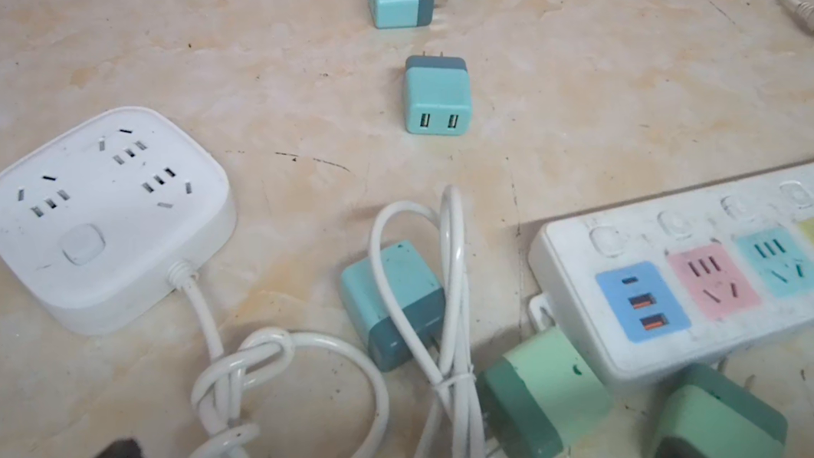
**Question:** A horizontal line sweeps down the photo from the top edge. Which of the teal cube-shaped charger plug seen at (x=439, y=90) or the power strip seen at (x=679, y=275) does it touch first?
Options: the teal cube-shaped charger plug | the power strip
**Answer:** the teal cube-shaped charger plug

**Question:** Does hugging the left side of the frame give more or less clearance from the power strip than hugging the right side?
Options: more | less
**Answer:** more

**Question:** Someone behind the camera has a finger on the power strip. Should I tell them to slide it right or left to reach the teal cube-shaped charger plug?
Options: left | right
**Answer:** left

